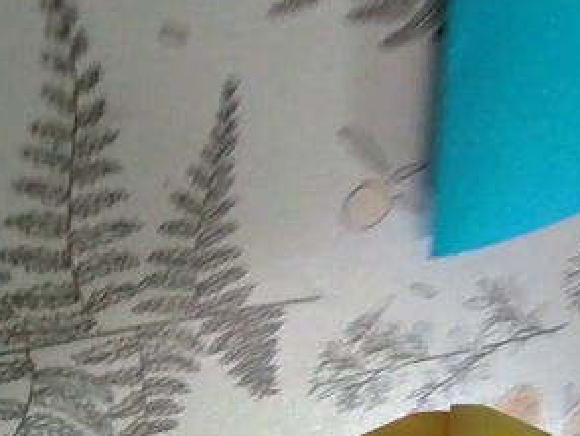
From the lens, the point at x=27, y=90 is about 9.5 centimetres away.
From the look of it, the point at x=86, y=222 is 10.3 centimetres from the camera.
The camera is separated from the point at x=185, y=434 by 12.1 centimetres.
From the look of it, the point at x=528, y=386 is 15.9 centimetres from the camera.
Measured from the camera, the point at x=378, y=126 is 11.9 centimetres away.
In the real scene, the point at x=378, y=126 and the point at x=528, y=386 are separated by 7.2 centimetres, point to point.
Measured from the camera, the point at x=366, y=406 is 13.7 centimetres away.
